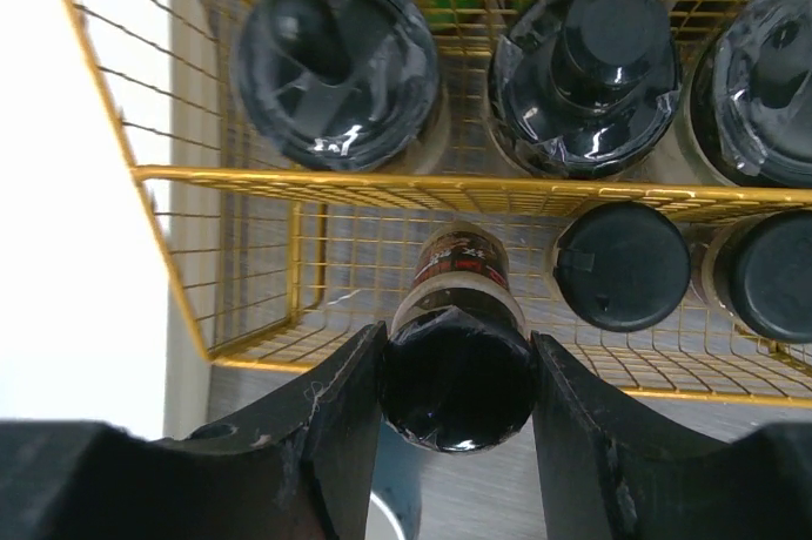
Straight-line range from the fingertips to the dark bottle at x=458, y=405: 28mm.
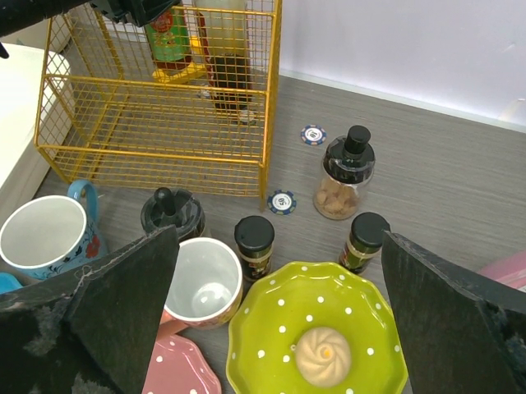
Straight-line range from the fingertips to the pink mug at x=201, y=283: 296mm.
